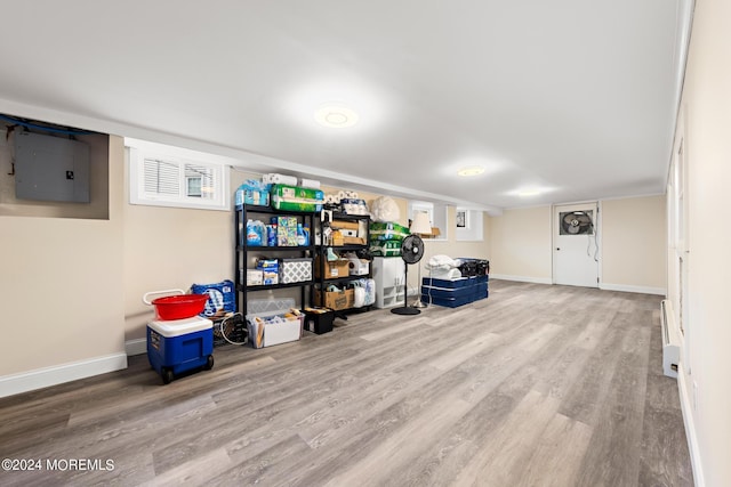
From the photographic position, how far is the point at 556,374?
2.39 meters

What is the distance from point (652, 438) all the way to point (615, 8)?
227cm

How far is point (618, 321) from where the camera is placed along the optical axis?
158 inches

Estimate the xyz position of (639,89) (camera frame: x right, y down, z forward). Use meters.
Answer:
(1.95, -1.10, 2.03)

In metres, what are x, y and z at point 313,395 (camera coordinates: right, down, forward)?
(-0.38, 1.10, 2.07)

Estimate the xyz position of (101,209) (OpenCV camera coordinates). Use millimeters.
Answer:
(-2457, -318, 2656)

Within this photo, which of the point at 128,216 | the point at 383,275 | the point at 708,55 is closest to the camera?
the point at 708,55

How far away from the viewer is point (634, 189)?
567 cm

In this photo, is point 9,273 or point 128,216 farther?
point 128,216

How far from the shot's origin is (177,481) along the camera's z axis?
1329 mm

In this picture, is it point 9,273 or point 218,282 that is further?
point 218,282

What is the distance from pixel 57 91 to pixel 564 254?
9.08 metres

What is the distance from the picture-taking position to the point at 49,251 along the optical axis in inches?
88.6

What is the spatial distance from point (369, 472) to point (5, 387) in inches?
107

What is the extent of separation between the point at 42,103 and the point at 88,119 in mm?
264

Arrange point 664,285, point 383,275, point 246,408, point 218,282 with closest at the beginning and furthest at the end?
point 246,408 < point 218,282 < point 383,275 < point 664,285

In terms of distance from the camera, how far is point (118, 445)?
5.15 feet

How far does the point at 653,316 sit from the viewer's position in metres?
4.23

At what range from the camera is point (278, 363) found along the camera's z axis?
8.67ft

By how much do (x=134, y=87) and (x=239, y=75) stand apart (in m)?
0.78

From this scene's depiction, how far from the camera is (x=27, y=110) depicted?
7.18ft

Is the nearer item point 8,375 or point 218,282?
point 8,375

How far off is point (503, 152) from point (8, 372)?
15.9ft
